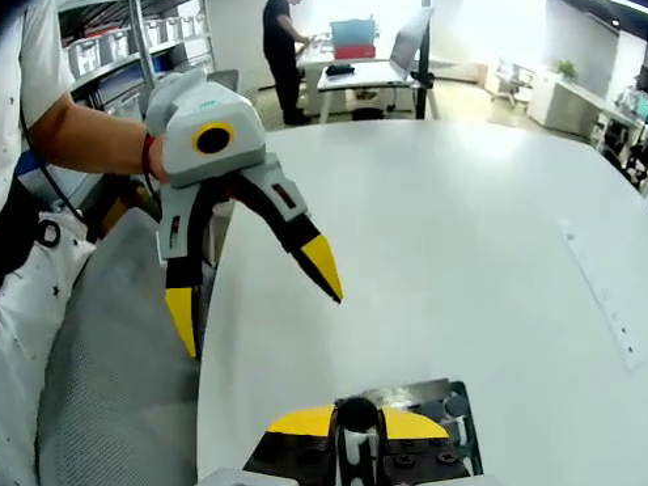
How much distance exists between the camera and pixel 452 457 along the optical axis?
0.05 meters

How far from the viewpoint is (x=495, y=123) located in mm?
2398

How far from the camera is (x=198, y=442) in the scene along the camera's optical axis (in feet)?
0.73

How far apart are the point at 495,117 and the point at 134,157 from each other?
3438mm

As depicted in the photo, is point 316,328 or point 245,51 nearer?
point 316,328

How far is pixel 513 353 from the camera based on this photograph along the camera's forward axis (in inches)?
9.83

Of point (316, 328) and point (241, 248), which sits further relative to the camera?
point (241, 248)

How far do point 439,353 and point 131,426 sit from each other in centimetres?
35.7

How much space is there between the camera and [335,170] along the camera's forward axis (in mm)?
532

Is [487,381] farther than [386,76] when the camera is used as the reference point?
No

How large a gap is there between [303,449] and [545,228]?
1.679 feet

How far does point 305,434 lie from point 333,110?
2656 millimetres

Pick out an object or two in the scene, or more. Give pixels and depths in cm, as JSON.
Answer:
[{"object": "small dark rubber stopper", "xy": [358, 413], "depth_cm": 10.0}]

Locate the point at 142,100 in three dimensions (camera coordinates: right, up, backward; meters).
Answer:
(-1.352, 1.086, -1.533)

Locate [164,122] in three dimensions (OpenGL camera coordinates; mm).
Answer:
(-114, 88, -161)

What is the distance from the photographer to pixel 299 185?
1.673 feet

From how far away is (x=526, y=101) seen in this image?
284.2 cm

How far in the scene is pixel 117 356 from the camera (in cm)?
23.0
